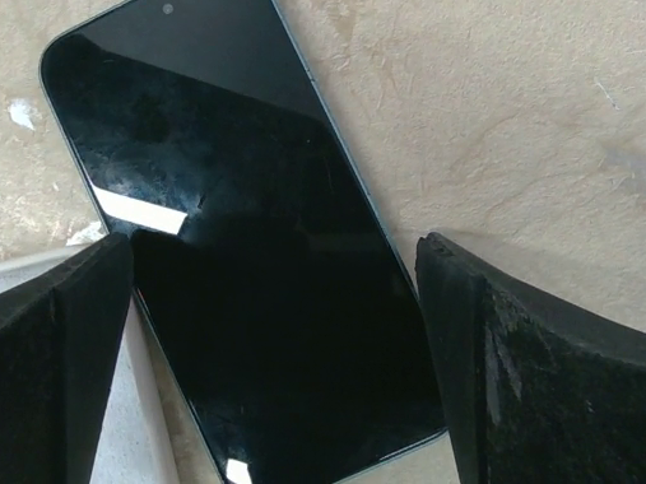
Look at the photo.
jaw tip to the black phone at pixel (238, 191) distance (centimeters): 2
